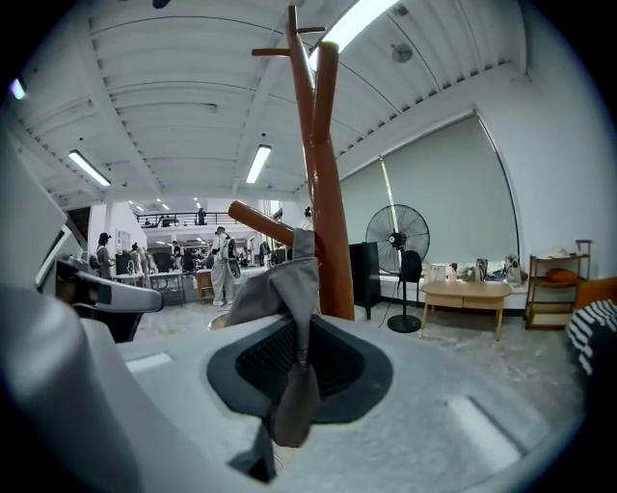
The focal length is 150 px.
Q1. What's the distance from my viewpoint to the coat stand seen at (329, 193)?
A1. 13.2cm

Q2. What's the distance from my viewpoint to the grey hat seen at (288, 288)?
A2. 10.3cm

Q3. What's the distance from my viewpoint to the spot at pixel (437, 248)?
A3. 169.5cm

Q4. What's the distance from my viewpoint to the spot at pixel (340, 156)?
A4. 275.6cm

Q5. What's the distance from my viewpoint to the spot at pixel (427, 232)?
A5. 118.9cm

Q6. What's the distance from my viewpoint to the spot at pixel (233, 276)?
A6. 279.3cm

